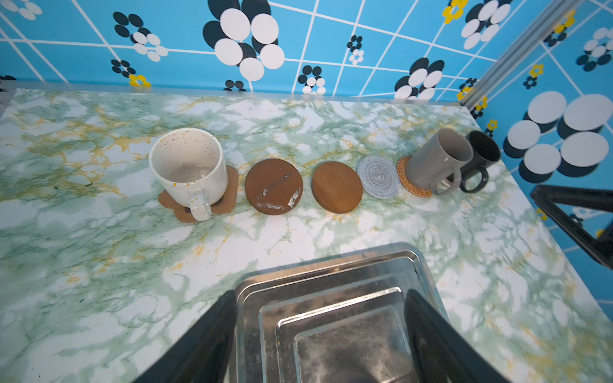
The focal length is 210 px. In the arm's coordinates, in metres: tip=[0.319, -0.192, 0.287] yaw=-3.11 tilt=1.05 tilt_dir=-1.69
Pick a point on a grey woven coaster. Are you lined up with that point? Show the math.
Grey woven coaster: at (377, 173)
Going straight down, the gripper lands at: (271, 317)
Offset right in the picture ≈ 0.207 m
Offset up in the picture ≈ 0.262 m
Picture right, in the arm's axes = (cos(yaw), sin(yaw)) = (cos(-3.11), sin(-3.11)) = (-1.000, -0.032)
Picture up, in the arm's axes = (-sin(yaw), cos(yaw)) = (0.032, -1.000)
Move = offset right · picture right + offset up · picture up = 0.207 · (-1.000, -0.032) + 0.262 · (0.032, -1.000) = (-0.199, -0.269) m
Goal = tip + move = (0.319, -0.192) + (-0.199, -0.269) = (0.120, -0.461) m
Distance to move = √((-0.199)² + (-0.269)²) = 0.335 m
Lined up (within 0.02 m)? 0.335 ≥ 0.02, so no
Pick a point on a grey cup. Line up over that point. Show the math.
Grey cup: at (445, 153)
Going straight down, the gripper lands at: (271, 317)
Offset right in the picture ≈ 0.286 m
Offset up in the picture ≈ 0.243 m
Picture right, in the arm's axes = (cos(yaw), sin(yaw)) = (cos(-3.11), sin(-3.11)) = (-1.000, -0.032)
Picture up, in the arm's axes = (-sin(yaw), cos(yaw)) = (0.032, -1.000)
Move = offset right · picture right + offset up · picture up = 0.286 · (-1.000, -0.032) + 0.243 · (0.032, -1.000) = (-0.278, -0.252) m
Goal = tip + move = (0.319, -0.192) + (-0.278, -0.252) = (0.041, -0.444) m
Distance to move = √((-0.278)² + (-0.252)²) = 0.375 m
Lined up to begin with (within 0.02 m)? 0.375 ≥ 0.02, so no
